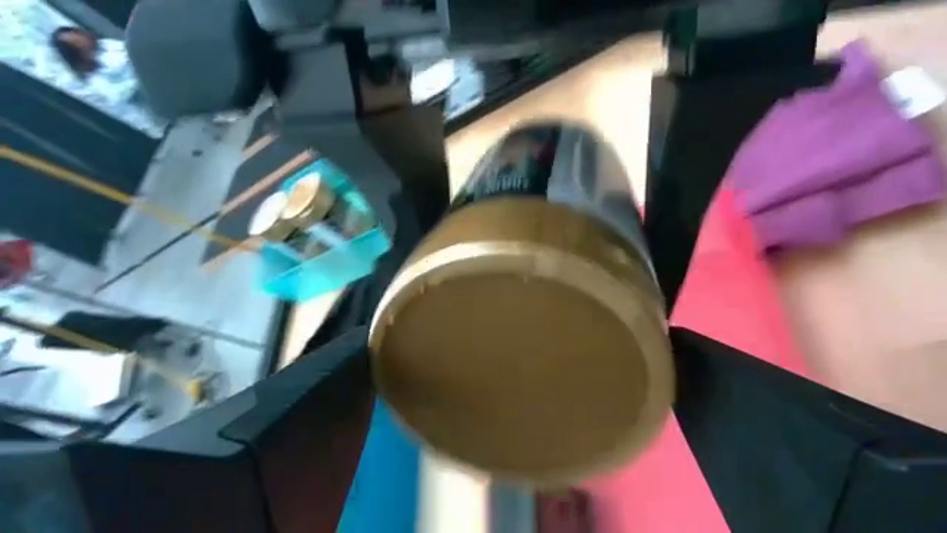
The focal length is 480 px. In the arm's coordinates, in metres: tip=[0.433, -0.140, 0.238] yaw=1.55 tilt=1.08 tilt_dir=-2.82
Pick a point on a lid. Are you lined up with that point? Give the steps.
Lid: at (517, 348)
Spot straight below the gripper: (521, 354)
Offset right in the picture ≈ 0.009 m
Offset up in the picture ≈ -0.010 m
Picture right, in the arm's axes = (cos(yaw), sin(yaw)) = (cos(1.55), sin(1.55)) = (0.021, 1.000)
Picture up, in the arm's axes = (-sin(yaw), cos(yaw)) = (-1.000, 0.021)
Move = offset right * picture right + offset up * picture up = 0.009 * (0.021, 1.000) + (-0.010) * (-1.000, 0.021) = (0.010, 0.009) m
Goal = tip + move = (0.433, -0.140) + (0.010, 0.009) = (0.443, -0.131) m
Distance to move = sqrt(0.010^2 + 0.009^2) = 0.013 m
Lined up (within 0.02 m)? 0.013 < 0.02, so yes
